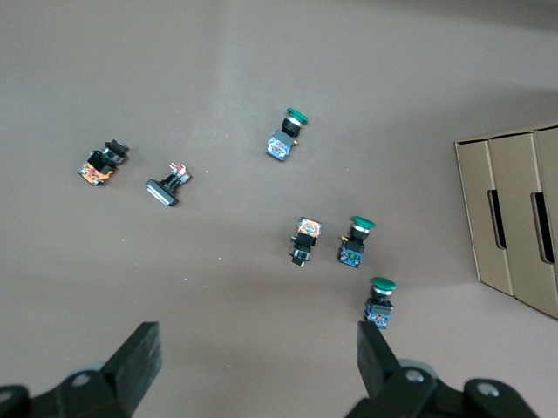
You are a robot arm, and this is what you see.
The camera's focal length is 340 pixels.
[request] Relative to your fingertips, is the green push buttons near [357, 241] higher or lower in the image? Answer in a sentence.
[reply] In the image, the green push buttons near [357, 241] appears higher than the fingertips.
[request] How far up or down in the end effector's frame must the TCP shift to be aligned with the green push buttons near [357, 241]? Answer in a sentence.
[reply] The TCP, moving up or down in the gripper's own frame to center on the green push buttons near [357, 241], needs to go 34 mm down.
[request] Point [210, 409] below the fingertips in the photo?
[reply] Yes.
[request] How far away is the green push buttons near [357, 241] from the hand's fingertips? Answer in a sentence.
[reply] Distance from the claw tips to the green push buttons near [357, 241] is estimated at 402 mm.
